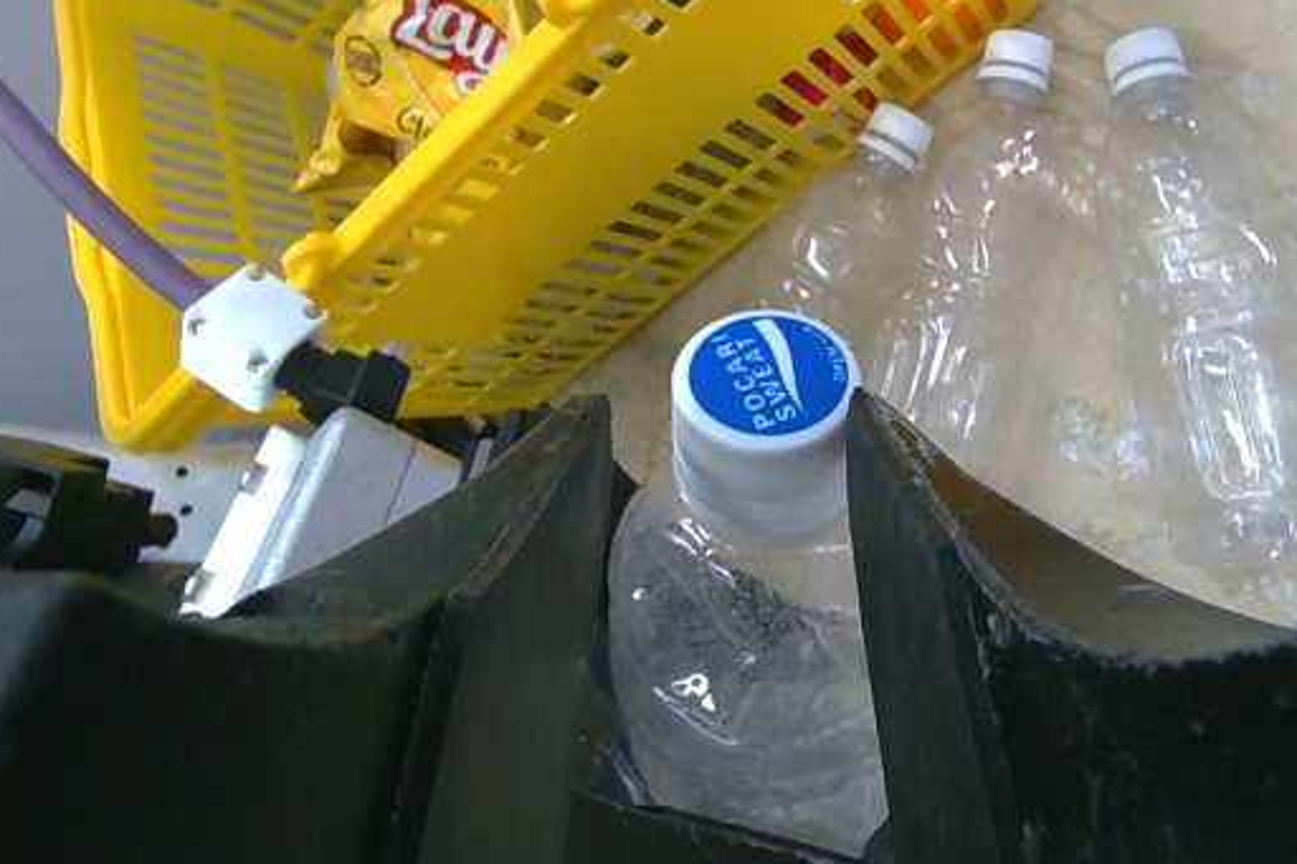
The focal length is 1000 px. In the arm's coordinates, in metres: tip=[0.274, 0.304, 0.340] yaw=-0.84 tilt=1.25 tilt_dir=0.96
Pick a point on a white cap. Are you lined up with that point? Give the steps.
White cap: at (766, 381)
Spot straight below the gripper: (722, 413)
Error right in the image ≈ 0.006 m
Error up in the image ≈ 0.005 m
Image right, in the arm's axes = (cos(yaw), sin(yaw)) = (cos(-0.84), sin(-0.84)) = (0.667, -0.745)
Image up, in the arm's axes = (-sin(yaw), cos(yaw)) = (0.745, 0.667)
Move = error right × image right + error up × image up = 0.006 × (0.667, -0.745) + 0.005 × (0.745, 0.667) = (0.008, -0.001) m
Goal = tip + move = (0.274, 0.304) + (0.008, -0.001) = (0.282, 0.303) m
Length of the move = √(0.008² + (-0.001)²) = 0.008 m
Lined up (within 0.02 m)? 0.008 < 0.02, so yes
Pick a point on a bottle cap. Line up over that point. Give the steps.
Bottle cap: at (1019, 57)
Spot straight below the gripper: (722, 413)
Error right in the image ≈ -0.029 m, ignoring height (the point only appears right of the landing spot because of the viewpoint)
Error up in the image ≈ 0.202 m
Image right, in the arm's axes = (cos(yaw), sin(yaw)) = (cos(-0.84), sin(-0.84)) = (0.667, -0.745)
Image up, in the arm's axes = (-sin(yaw), cos(yaw)) = (0.745, 0.667)
Move = error right × image right + error up × image up = -0.029 × (0.667, -0.745) + 0.202 × (0.745, 0.667) = (0.131, 0.156) m
Goal = tip + move = (0.274, 0.304) + (0.131, 0.156) = (0.405, 0.460) m
Length of the move = √(0.131² + 0.156²) = 0.204 m
Lined up before the move (within 0.02 m)? 0.204 ≥ 0.02, so no
